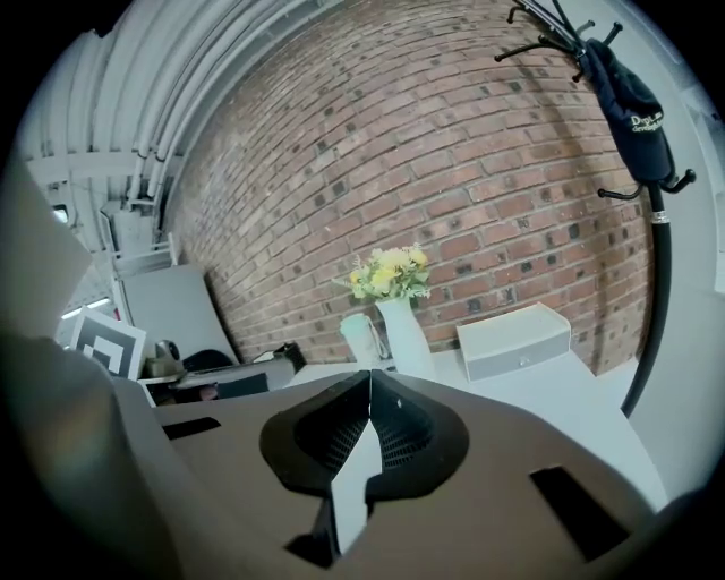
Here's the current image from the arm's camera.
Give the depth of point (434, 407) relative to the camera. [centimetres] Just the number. 6.2
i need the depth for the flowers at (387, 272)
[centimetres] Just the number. 34.3
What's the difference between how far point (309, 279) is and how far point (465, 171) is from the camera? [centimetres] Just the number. 25.4
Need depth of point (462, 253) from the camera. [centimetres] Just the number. 42.0
